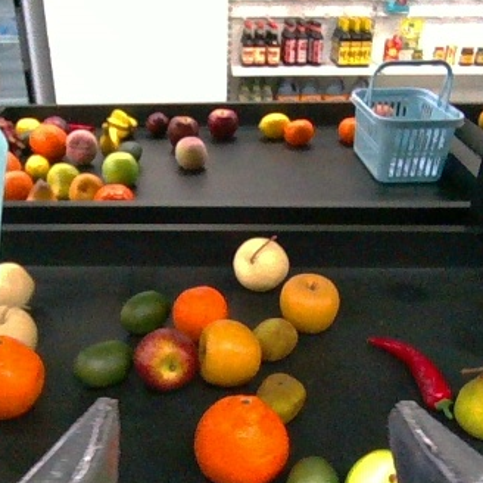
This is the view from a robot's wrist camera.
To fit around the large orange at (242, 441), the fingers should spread 9.7 cm.
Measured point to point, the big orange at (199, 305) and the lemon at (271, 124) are 109.9 cm apart.
